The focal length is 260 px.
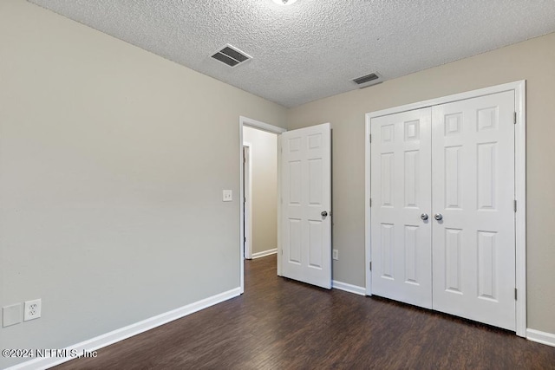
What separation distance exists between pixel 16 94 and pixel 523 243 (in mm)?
3884

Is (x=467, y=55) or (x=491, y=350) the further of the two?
(x=467, y=55)

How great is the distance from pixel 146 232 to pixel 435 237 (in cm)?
273

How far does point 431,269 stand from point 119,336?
9.43 feet

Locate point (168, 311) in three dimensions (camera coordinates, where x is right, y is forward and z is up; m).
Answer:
(-1.01, 2.42, -1.18)

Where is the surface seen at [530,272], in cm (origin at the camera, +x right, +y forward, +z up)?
(206, 212, -71)

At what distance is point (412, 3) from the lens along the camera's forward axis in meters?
1.73

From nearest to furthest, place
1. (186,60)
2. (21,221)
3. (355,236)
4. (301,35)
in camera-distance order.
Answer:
1. (21,221)
2. (301,35)
3. (186,60)
4. (355,236)

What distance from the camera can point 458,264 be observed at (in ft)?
8.00

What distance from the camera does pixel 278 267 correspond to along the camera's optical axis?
12.3ft

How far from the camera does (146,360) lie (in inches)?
72.9

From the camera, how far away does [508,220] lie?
2201mm

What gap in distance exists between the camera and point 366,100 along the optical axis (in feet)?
10.0

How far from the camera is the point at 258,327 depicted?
2.30 meters

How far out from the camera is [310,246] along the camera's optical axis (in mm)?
3391

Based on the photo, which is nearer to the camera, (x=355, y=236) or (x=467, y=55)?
(x=467, y=55)

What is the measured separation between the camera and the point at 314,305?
2766 mm

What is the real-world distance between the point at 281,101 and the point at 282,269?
2.36 meters

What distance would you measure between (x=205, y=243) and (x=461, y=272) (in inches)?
98.4

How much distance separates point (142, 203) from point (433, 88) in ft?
9.75

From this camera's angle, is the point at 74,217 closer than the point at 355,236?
Yes

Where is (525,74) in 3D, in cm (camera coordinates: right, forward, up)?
(205, 215, 91)

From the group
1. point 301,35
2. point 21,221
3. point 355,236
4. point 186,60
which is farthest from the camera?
point 355,236
